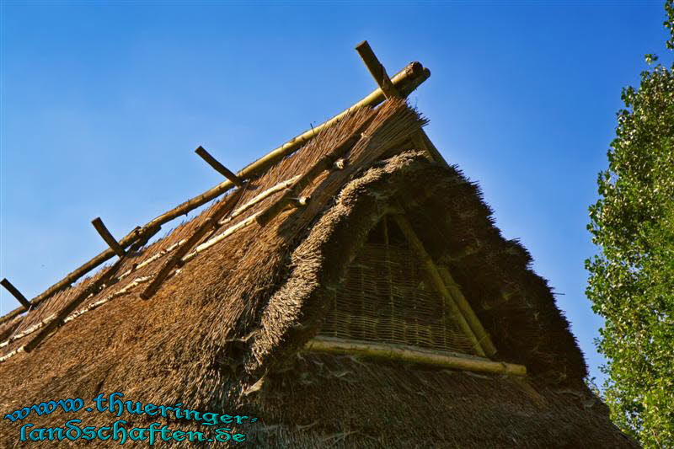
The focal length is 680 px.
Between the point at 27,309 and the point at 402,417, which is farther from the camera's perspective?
the point at 27,309

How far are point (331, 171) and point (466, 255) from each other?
1250 millimetres

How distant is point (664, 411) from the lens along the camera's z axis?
11539mm

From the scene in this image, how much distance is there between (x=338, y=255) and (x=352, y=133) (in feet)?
3.97

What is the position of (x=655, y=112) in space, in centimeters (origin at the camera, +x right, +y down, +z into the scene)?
(668, -235, 1420)

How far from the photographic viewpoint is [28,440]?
14.0ft

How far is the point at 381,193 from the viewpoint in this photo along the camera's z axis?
419 centimetres

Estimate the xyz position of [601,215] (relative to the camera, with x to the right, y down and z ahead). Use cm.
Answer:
(555, -19, 1420)

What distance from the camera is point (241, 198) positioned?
5828 millimetres

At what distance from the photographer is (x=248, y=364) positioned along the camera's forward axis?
3.45 metres

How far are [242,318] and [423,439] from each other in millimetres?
1339

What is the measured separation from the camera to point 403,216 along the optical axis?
16.7ft

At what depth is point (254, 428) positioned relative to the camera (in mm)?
3342

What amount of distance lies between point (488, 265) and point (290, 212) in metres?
1.60

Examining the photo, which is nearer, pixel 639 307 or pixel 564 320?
pixel 564 320

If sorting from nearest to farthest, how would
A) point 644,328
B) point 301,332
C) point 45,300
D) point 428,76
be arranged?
point 301,332, point 428,76, point 45,300, point 644,328

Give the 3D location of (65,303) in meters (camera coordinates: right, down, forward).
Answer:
(-2.88, 0.84, 7.18)

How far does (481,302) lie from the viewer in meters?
5.21

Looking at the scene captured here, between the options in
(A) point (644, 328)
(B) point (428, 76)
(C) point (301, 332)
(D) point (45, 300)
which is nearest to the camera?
(C) point (301, 332)

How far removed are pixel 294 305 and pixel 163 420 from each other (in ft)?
2.91

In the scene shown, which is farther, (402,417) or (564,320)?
(564,320)

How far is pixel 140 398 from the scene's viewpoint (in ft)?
12.2

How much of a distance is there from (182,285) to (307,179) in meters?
1.20
